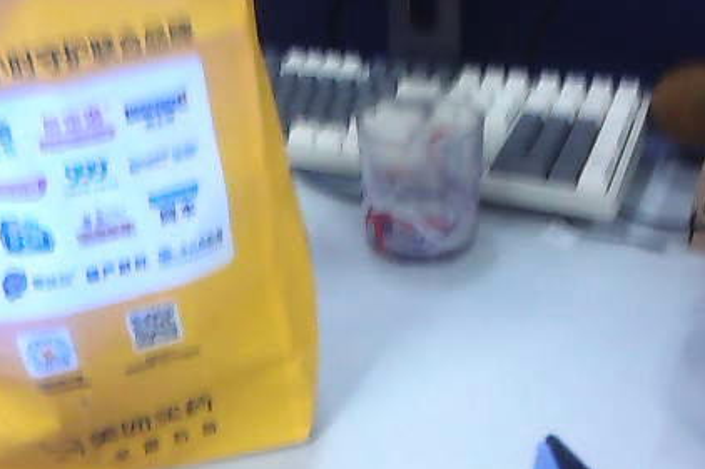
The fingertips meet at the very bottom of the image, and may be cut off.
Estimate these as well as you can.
Should the TCP slide left or right to align with the bag near (54, 141)?

Left

Looking at this photo, what's the depth of the bag near (54, 141), in inches?

10.2 inches

